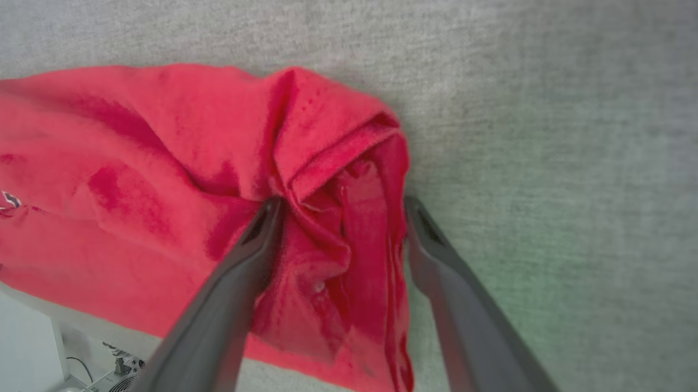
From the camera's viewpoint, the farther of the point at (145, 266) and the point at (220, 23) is the point at (145, 266).
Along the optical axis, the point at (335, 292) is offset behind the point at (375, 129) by 20mm.
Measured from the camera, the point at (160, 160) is 106mm away.
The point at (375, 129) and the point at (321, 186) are 25mm apart.
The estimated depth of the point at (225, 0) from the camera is 93mm.
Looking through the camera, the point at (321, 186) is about 92mm away.
